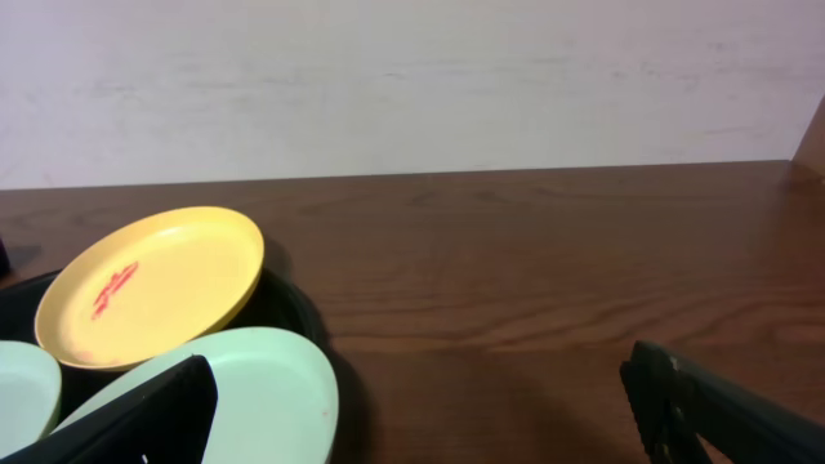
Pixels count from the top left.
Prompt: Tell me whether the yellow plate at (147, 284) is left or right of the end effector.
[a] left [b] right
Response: a

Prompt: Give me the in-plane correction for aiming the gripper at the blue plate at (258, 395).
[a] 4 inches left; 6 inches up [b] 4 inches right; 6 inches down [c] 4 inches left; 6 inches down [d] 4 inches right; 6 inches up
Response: c

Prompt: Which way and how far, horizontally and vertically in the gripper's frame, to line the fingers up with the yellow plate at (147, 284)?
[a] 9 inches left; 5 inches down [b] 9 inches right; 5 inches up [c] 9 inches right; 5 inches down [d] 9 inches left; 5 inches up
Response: a

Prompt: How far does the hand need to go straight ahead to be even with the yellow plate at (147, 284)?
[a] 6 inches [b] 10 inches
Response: b

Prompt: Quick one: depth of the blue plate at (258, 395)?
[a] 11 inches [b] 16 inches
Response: a

